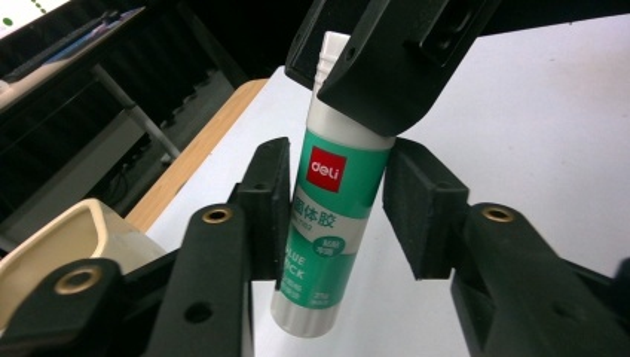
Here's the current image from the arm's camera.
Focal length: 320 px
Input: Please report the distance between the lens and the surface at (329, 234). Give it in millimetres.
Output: I'd say 99 millimetres.
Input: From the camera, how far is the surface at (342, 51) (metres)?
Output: Maybe 0.071 metres.
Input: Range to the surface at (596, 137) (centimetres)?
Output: Looks like 23.0 centimetres.
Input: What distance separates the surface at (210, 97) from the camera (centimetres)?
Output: Roughly 224.7 centimetres from the viewpoint.
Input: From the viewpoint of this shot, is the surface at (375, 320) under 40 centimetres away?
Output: yes
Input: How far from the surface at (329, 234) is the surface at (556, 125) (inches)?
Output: My estimate is 9.6 inches.
